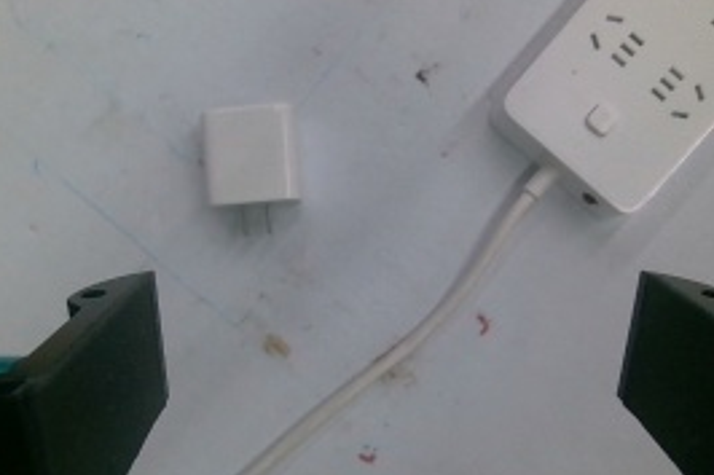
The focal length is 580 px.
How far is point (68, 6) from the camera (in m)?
0.32
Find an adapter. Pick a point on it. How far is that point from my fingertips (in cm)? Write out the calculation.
Where the fingertips would meet: at (390, 336), depth ≈ 11.4 cm
Adapter: at (250, 154), depth ≈ 29.3 cm
Forward = object depth − fingertip depth = 29.3 − 11.4 = 17.9 cm
Right of the fingertips ≈ -5.5 cm
Down from the fingertips ≈ -8.0 cm
Distance = √(forward² + right² + down²) = √(17.9² + (-5.5)² + (-8.0)²) = 20.4 cm
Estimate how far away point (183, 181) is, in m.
0.32
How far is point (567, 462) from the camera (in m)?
0.32
